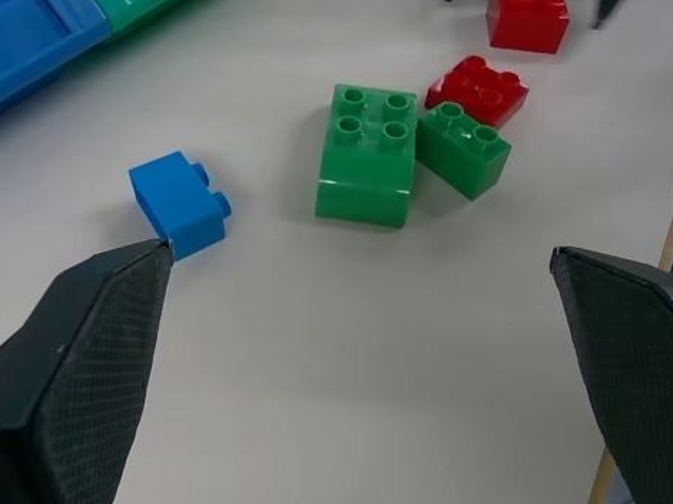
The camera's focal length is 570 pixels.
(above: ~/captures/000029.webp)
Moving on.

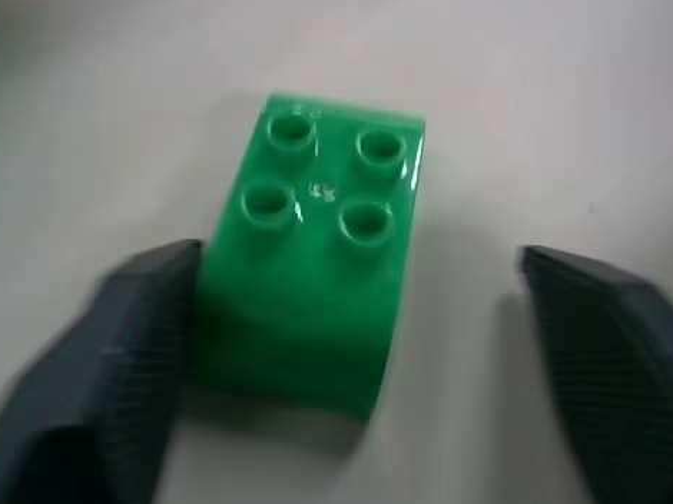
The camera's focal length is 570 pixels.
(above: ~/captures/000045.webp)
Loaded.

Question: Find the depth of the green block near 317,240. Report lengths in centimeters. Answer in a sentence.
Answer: The green block near 317,240 is at a depth of 8.9 cm.

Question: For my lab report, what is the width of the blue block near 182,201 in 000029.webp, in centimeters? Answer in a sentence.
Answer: The blue block near 182,201 in 000029.webp has a width of 2.2 cm.

